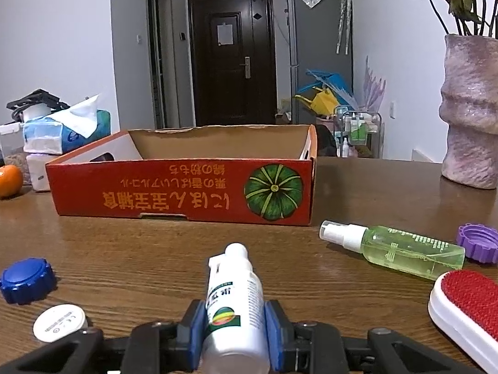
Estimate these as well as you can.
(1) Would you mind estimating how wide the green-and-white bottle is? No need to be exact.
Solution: 3 centimeters.
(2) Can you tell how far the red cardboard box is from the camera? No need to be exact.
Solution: 33 centimeters.
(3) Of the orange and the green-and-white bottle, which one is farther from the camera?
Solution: The orange.
